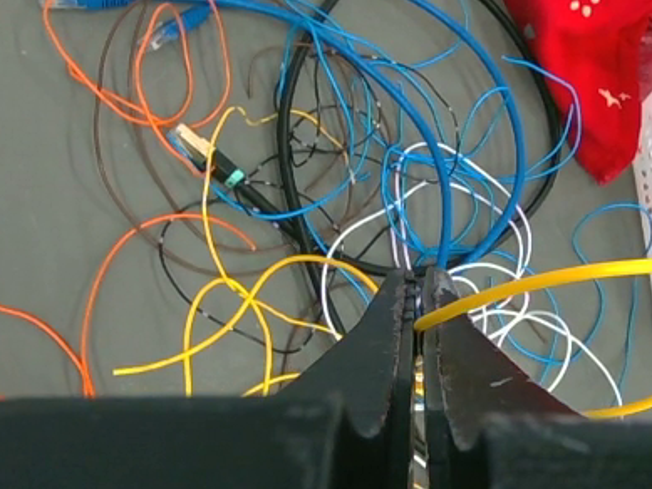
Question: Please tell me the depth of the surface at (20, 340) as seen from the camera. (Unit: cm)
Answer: approx. 31.2 centimeters

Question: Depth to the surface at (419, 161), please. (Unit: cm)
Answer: approx. 41.6 centimeters

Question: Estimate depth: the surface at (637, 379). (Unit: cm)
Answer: approx. 44.8 centimeters

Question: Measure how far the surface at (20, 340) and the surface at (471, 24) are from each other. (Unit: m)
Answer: approx. 0.359 meters

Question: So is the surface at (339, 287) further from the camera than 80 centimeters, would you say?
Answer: no

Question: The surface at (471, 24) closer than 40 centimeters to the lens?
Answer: no

